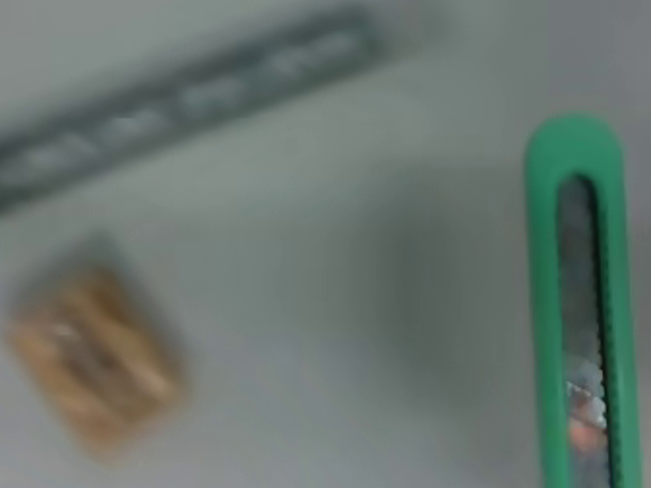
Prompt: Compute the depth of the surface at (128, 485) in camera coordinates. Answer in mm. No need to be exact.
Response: approx. 236 millimetres

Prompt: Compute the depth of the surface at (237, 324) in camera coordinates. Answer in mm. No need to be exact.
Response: approx. 240 millimetres

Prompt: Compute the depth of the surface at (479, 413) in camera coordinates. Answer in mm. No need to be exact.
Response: approx. 248 millimetres

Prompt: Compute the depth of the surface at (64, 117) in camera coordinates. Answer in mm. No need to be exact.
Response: approx. 227 millimetres

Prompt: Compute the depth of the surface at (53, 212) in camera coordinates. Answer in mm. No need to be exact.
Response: approx. 234 millimetres

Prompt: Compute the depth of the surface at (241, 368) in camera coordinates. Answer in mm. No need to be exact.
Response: approx. 240 millimetres

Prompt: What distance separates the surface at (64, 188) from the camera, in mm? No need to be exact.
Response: approx. 234 millimetres

